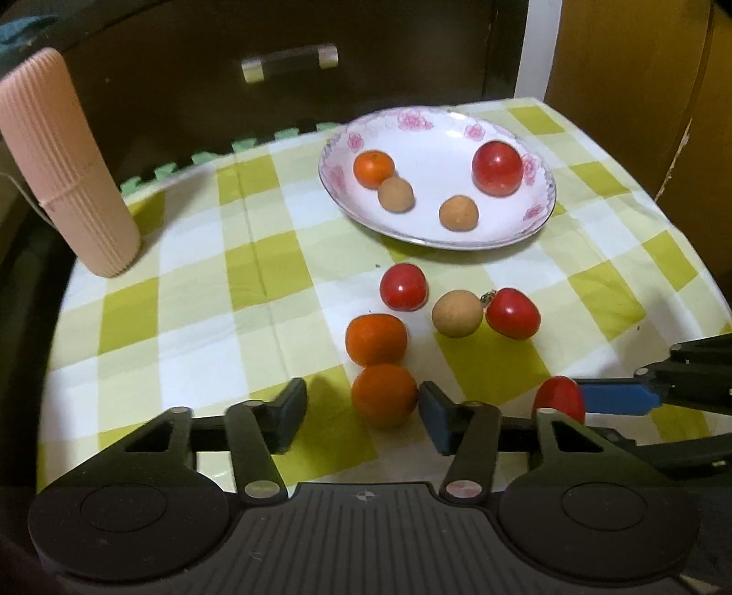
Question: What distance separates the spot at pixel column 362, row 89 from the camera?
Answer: About 31 cm.

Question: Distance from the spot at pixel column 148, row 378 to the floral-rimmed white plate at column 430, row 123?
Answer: About 32 cm.

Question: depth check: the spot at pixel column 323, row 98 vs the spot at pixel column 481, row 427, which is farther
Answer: The spot at pixel column 323, row 98.

